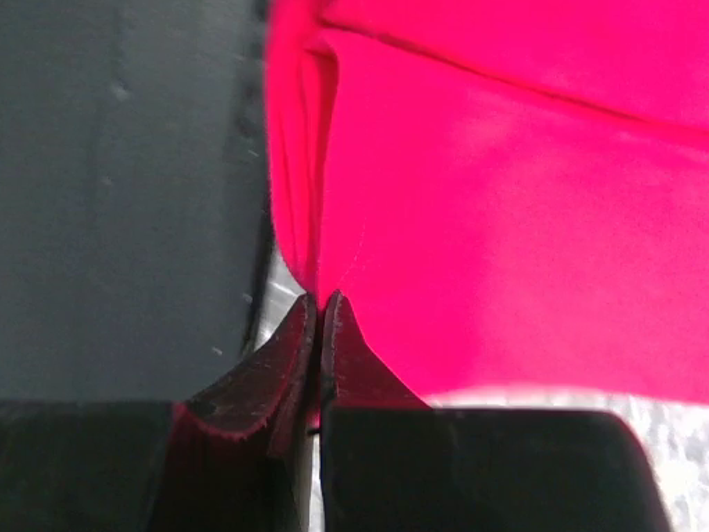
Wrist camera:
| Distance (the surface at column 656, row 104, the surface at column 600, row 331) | 9.6 centimetres |
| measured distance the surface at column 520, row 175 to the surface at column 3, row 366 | 22.3 centimetres |
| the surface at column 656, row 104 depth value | 20.7 centimetres |
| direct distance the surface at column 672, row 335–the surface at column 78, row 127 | 26.1 centimetres |
